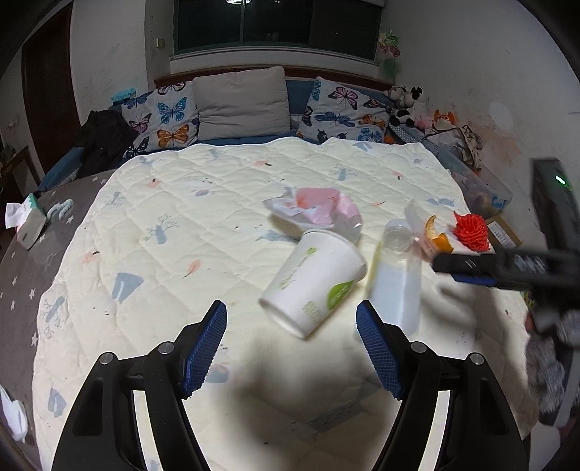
**How far is the spot at pixel (279, 122) from me, looking through this camera in m?**
1.268

**the depth at the spot at pixel (432, 343) in m?**
0.192

**the depth at the spot at pixel (105, 323) in m?**
0.177

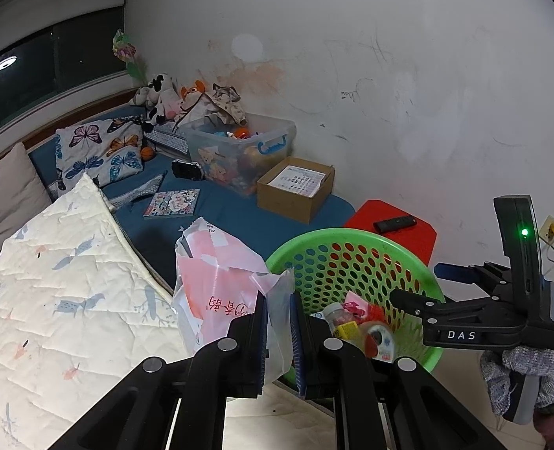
**How far is the spot at pixel (110, 224) from me, looking through this camera in m?**
0.322

**the depth at the spot at pixel (115, 231) in m?**
0.317

**the depth at the spot at pixel (356, 151) in m?**
0.835

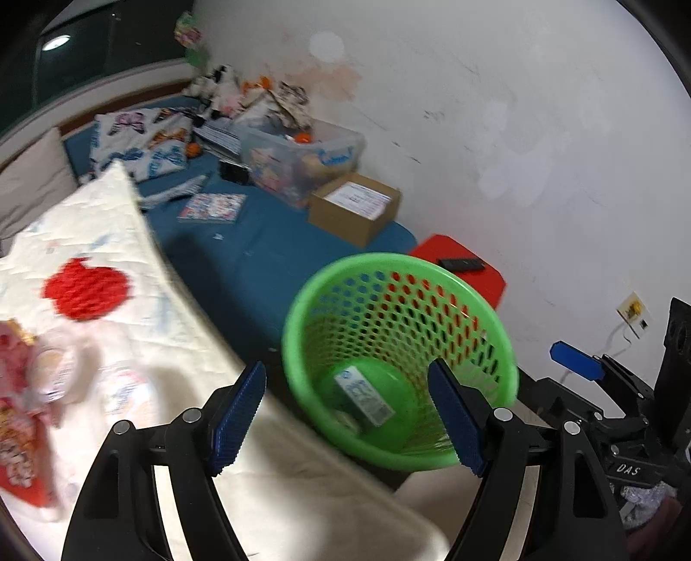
**How far is the spot at pixel (383, 241) from me, looking through this camera in m?**
0.827

**the depth at the spot at pixel (153, 280) in m?**
0.214

**the depth at the spot at pixel (245, 257) in m?**
0.678

